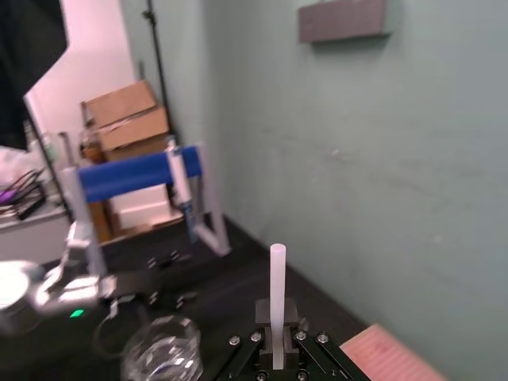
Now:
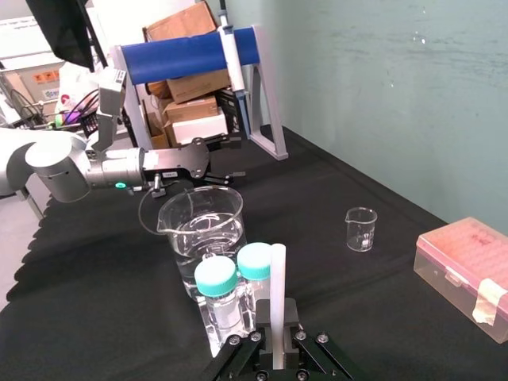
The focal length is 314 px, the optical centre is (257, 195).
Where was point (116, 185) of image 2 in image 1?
[73, 313]
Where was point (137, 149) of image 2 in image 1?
[96, 278]
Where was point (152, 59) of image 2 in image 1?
[105, 180]
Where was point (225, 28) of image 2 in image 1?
[173, 151]
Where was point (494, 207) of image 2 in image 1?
[399, 286]
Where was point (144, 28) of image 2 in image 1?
[83, 103]
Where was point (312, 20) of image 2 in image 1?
[245, 115]
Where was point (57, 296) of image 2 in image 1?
out of view
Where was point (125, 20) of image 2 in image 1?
[60, 86]
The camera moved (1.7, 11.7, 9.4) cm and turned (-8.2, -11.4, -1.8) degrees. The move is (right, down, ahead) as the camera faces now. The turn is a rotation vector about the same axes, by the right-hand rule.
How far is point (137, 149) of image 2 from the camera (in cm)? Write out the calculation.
Match in image 1: (96, 278)
Lens distortion: small
Corrected for the turn = (96, 278) rotated by (8.2, 11.4, 1.8) degrees = (170, 223)
Shift in y = 223 - 149 = 74 px
Pixels from centre = 223 - 195 = 28 px
Depth = (focal length * move down - pixels from centre * move ahead) / shift = (314 * 11.7 - 28 * 9.4) / 74 = (3673.8 - 263.2) / 74 = 3410.6 / 74 = 46.1 cm
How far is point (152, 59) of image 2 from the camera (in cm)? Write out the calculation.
Match in image 1: (105, 180)
Lens distortion: small
Corrected for the turn = (105, 180) rotated by (8.2, 11.4, 1.8) degrees = (176, 133)
Shift in y = 133 - 59 = 74 px
Pixels from centre = 133 - 195 = -62 px
Depth = (focal length * move down - pixels from centre * move ahead) / shift = (314 * 11.7 - (-62) * 9.4) / 74 = (3673.8 - (-582.8)) / 74 = 4256.6 / 74 = 57.5 cm
